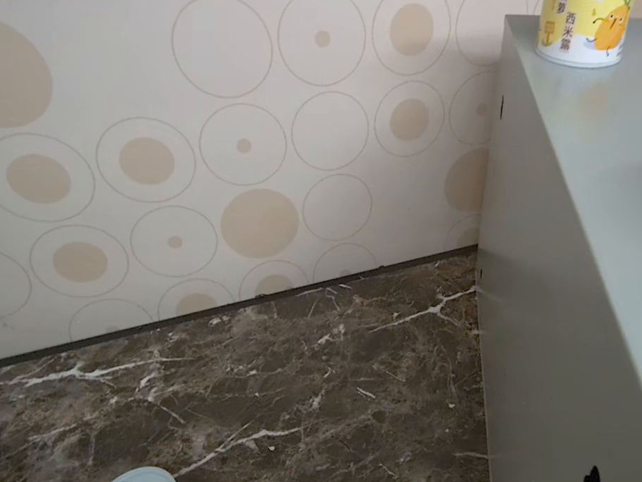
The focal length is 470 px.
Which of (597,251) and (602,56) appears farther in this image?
(602,56)

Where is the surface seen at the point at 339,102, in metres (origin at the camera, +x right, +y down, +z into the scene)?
(0.030, -0.167, 0.620)

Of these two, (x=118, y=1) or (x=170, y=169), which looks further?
(x=170, y=169)

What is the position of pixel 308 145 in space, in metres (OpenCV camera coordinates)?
(-0.010, -0.118, 0.645)

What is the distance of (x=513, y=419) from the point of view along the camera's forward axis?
35.2cm

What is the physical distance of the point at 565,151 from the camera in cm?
25.7

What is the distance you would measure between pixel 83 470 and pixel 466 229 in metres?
0.592

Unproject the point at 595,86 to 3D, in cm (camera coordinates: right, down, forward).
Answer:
(20.8, -11.0, 32.6)

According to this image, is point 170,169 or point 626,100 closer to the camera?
point 626,100

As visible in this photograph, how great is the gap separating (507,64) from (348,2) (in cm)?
20.8

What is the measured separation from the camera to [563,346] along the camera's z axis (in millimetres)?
229

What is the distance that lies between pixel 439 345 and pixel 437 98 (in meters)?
0.316

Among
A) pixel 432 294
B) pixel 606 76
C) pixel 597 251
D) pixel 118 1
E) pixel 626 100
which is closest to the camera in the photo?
pixel 597 251

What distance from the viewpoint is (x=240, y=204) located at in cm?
67.2

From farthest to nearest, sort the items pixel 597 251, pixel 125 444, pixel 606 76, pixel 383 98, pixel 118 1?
pixel 383 98, pixel 125 444, pixel 118 1, pixel 606 76, pixel 597 251

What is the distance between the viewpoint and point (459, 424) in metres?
0.515

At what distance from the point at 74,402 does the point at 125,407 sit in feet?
0.212

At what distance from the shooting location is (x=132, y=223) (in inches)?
25.89

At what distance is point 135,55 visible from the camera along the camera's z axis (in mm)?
553

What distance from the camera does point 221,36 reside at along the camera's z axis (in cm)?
55.5

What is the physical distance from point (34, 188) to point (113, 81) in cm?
15.3

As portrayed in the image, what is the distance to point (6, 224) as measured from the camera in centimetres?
62.9

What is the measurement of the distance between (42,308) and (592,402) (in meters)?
0.696
